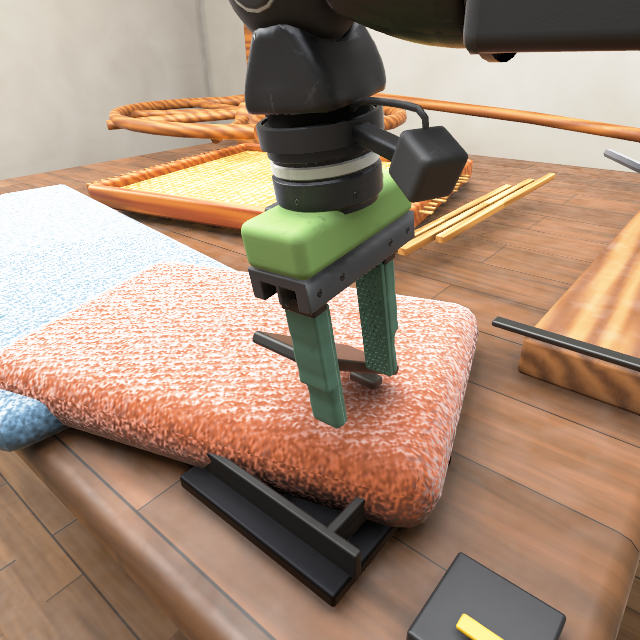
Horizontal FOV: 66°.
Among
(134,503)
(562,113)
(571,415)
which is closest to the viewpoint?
(134,503)

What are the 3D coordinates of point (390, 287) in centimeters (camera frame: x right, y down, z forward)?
(5.0, -2.3, 34.8)

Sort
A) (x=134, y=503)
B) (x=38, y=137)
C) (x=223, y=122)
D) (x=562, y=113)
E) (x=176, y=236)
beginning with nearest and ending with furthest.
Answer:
1. (x=134, y=503)
2. (x=176, y=236)
3. (x=562, y=113)
4. (x=38, y=137)
5. (x=223, y=122)

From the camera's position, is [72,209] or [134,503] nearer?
[134,503]

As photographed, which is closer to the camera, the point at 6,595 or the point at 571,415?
the point at 571,415

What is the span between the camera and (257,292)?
293 mm

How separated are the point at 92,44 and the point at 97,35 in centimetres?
6.4

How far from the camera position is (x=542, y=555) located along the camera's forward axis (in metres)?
0.39

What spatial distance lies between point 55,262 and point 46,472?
0.46 m

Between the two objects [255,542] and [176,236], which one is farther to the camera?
[176,236]

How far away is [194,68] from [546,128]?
8.102 feet

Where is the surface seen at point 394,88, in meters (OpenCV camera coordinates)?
(0.411, -1.278, 2.718)

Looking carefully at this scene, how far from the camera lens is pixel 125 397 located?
0.47 meters

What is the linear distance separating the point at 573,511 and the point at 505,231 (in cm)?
75.5

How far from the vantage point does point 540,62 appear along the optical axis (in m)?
2.22

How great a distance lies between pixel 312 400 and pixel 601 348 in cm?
36.8

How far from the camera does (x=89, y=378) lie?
1.621ft

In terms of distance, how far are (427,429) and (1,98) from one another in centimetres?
319.1

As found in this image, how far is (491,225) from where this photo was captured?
1101mm

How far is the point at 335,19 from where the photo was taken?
8.92 inches

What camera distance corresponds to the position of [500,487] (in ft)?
1.47

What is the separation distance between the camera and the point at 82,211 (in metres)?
1.10

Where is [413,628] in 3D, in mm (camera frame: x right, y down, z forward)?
(61, 202, 322)
